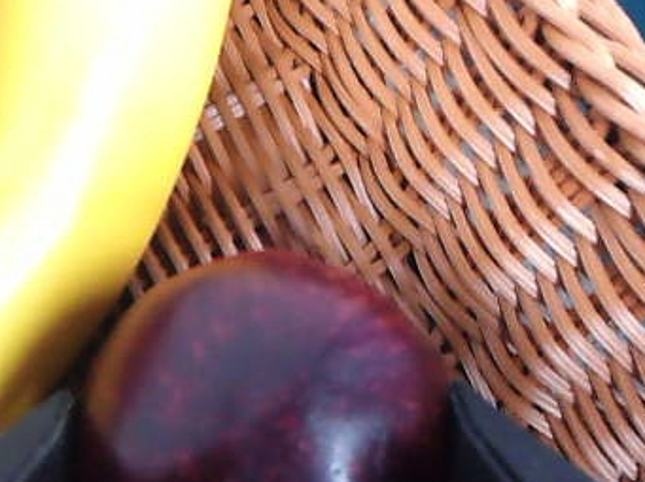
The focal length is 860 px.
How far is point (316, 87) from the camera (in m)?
0.189
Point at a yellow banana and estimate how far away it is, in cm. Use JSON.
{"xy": [25, 171], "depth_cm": 12.9}
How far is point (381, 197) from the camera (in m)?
0.179
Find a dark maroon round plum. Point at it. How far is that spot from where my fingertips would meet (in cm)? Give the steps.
Where the fingertips would meet: pixel (270, 413), depth ≈ 12.3 cm
Dark maroon round plum: pixel (260, 462), depth ≈ 9.8 cm
Ahead = object depth - fingertip depth = 9.8 - 12.3 = -2.5 cm
Right of the fingertips ≈ -0.1 cm
Down from the fingertips ≈ -0.1 cm
Straight-line distance = √(ahead² + right² + down²) = √((-2.5)² + (-0.1)² + (-0.1)²) = 2.5 cm
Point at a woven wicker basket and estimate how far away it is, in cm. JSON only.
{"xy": [553, 188], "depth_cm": 14.3}
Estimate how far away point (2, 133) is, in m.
0.131
